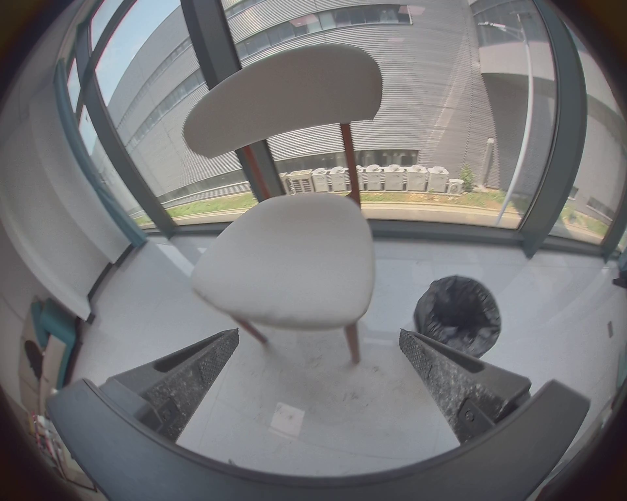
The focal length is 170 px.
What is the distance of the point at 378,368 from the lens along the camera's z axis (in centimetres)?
47.4

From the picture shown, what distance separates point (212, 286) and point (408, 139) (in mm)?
810

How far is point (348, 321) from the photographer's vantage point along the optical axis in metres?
0.225

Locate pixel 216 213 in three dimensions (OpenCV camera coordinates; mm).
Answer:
(-757, -295, 1198)

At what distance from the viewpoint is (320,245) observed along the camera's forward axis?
1.026 ft

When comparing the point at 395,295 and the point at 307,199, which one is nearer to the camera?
the point at 307,199

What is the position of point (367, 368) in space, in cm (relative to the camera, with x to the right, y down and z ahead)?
(18.4, 39.2, 48.4)

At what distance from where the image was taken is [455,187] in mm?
610

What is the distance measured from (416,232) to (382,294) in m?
0.375

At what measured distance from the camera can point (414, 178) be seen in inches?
25.70

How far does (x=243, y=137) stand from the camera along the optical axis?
359 mm

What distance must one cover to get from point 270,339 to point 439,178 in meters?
0.995

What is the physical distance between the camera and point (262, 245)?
34.7 cm

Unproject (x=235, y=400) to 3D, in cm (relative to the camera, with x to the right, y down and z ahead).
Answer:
(-29.1, 56.0, 47.3)

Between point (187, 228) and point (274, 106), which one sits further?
point (187, 228)

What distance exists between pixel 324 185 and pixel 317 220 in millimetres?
517

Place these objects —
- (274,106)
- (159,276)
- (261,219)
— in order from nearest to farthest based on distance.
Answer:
(274,106)
(261,219)
(159,276)

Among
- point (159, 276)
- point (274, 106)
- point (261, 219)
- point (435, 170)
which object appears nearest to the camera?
point (274, 106)

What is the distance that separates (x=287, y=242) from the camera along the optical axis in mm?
336

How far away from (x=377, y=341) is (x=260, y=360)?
0.447 metres

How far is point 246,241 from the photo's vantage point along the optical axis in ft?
1.203

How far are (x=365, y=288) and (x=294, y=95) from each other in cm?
37.3

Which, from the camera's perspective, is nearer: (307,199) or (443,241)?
(307,199)
